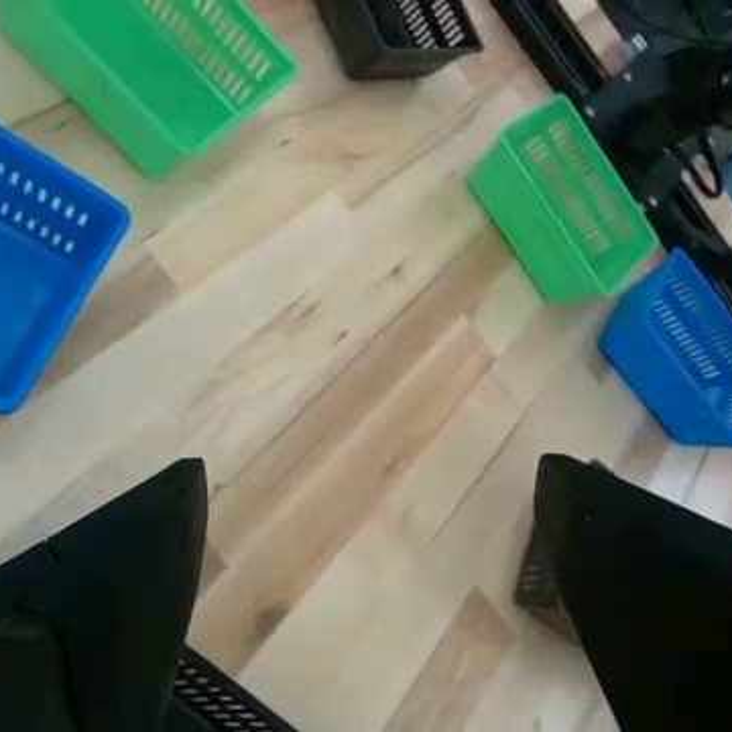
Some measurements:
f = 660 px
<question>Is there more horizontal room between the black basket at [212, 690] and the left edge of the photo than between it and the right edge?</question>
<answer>no</answer>
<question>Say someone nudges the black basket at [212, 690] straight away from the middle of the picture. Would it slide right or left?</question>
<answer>left</answer>
